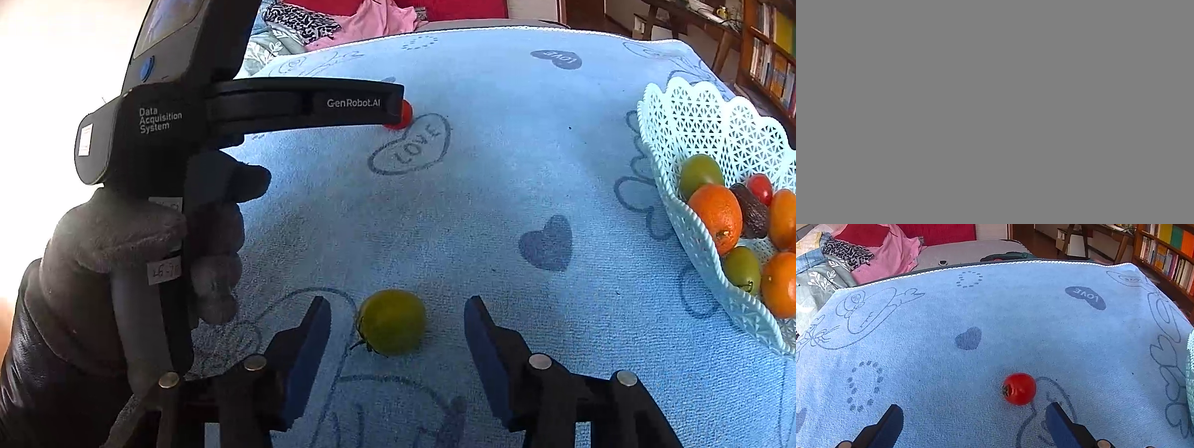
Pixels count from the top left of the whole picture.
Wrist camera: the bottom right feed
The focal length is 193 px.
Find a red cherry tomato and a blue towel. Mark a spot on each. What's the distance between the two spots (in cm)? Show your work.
Red cherry tomato: at (1019, 388), depth ≈ 15.3 cm
Blue towel: at (945, 339), depth ≈ 22.3 cm
Offset in the image plane ≈ 8.3 cm
Depth offset = 22.3 - 15.3 = 7.0 cm
Straight-line distance = sqrt(offset in the image plane^2 + depth offset^2) = sqrt(8.3^2 + 7.0^2) = 10.9 cm
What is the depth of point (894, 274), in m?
1.185
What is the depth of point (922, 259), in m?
1.564
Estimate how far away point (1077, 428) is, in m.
0.081
